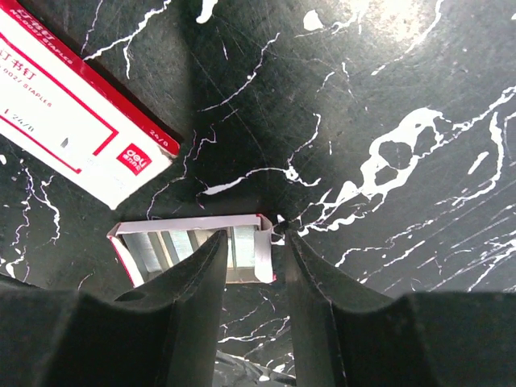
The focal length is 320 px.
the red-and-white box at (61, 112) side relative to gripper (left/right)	left
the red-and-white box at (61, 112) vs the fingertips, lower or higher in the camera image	higher
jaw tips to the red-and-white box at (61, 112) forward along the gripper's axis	0.8 centimetres
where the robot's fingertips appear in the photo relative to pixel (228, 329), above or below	above
